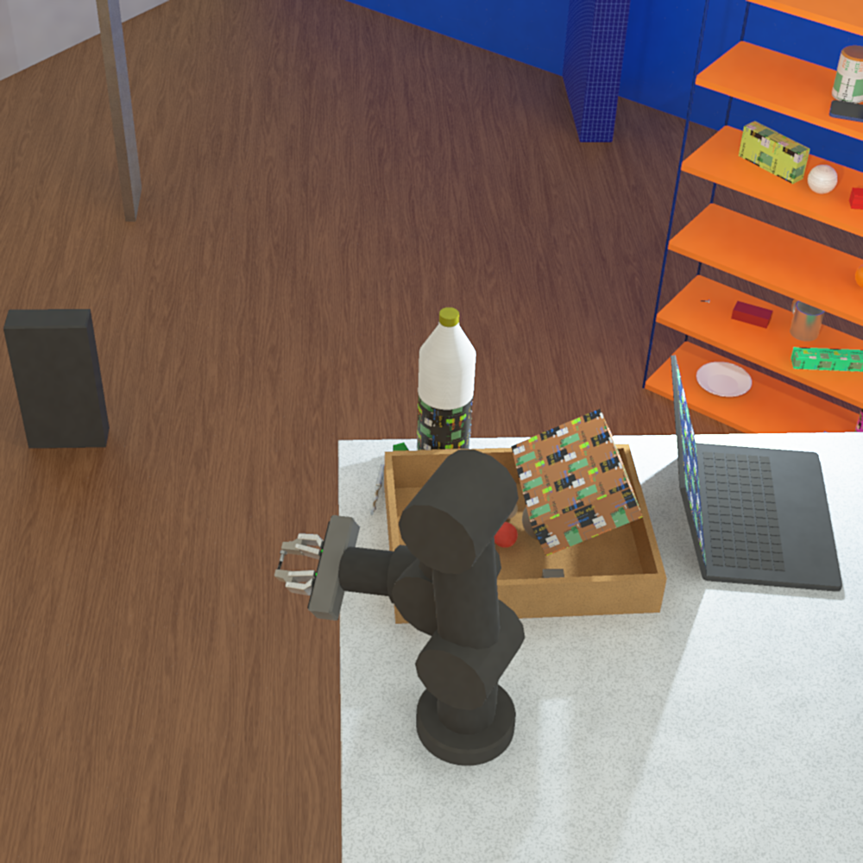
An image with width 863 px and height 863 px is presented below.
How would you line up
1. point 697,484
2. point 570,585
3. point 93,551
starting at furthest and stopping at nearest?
point 93,551
point 697,484
point 570,585

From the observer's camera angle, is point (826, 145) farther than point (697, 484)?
Yes

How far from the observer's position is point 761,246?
140.57 inches

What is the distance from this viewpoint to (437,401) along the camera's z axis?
2.236 m

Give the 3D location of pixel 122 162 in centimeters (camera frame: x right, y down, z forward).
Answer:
(-93.3, -81.1, 428.0)

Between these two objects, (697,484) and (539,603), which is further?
(697,484)

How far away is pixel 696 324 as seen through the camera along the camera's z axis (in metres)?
3.695

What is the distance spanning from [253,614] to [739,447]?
129.3cm

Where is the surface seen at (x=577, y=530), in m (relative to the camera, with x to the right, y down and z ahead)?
(0.214, 0.145, 2.079)

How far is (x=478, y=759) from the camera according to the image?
191.1 cm

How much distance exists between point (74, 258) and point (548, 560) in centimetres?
250.9

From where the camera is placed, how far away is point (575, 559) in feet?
7.269

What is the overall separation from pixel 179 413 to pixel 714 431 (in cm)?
141.5

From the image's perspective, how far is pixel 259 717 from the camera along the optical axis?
9.873 feet

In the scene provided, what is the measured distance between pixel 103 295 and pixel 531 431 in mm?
1337

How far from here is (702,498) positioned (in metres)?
2.315

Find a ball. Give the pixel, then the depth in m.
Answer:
(506, 535), 2.204 m

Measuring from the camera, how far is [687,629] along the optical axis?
6.949 feet
